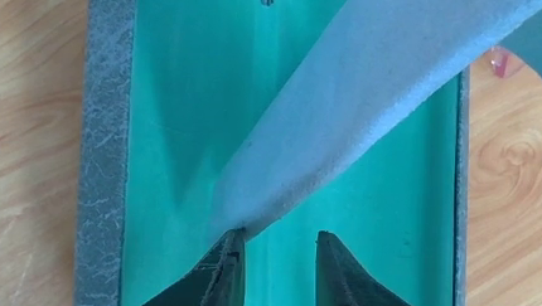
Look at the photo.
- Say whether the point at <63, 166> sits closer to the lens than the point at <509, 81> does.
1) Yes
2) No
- 1
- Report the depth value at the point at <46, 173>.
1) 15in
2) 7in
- 2
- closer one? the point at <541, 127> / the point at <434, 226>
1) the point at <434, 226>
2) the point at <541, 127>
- 1
